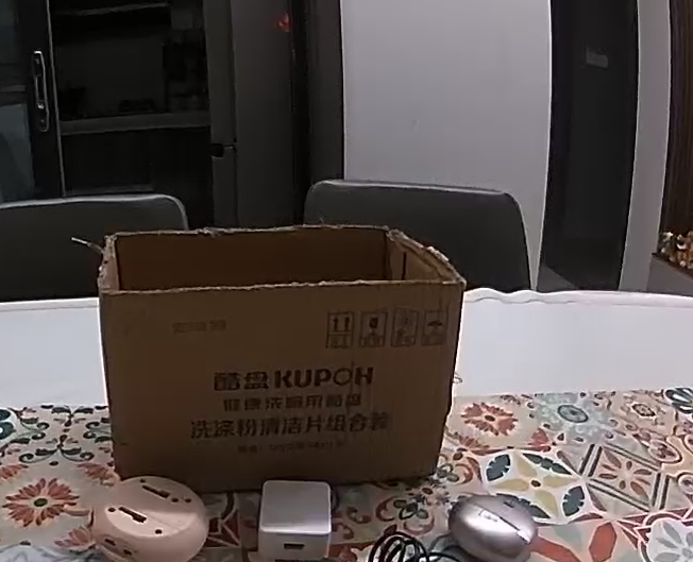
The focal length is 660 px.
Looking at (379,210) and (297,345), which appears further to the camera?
(379,210)

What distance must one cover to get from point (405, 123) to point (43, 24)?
0.934 m

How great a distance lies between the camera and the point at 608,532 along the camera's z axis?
0.413 m

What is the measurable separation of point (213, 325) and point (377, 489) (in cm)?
17.1

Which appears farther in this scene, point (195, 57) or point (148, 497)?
point (195, 57)

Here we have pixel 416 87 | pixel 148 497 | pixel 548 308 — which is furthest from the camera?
pixel 416 87

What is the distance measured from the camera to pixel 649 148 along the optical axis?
9.208ft

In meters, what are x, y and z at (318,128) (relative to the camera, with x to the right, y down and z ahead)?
(-0.056, -0.381, 1.612)

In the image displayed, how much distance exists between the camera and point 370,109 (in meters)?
1.599

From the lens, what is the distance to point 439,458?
456mm

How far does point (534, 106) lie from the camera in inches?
66.61

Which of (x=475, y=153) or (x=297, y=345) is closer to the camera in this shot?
(x=297, y=345)

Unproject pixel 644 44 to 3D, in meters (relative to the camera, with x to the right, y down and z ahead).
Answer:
(1.473, -1.139, 2.740)

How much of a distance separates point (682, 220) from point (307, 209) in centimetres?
240.0

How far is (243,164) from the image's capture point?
1800mm

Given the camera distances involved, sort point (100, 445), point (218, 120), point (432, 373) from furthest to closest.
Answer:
point (218, 120) → point (100, 445) → point (432, 373)

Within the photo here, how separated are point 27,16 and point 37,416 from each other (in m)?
1.329

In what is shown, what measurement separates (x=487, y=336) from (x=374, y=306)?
0.371 metres

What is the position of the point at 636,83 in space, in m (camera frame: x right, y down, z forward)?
(1.456, -0.981, 2.873)

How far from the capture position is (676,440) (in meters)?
0.544

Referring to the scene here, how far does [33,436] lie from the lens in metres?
0.466

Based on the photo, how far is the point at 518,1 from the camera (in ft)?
5.241

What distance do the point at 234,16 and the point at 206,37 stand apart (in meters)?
0.100
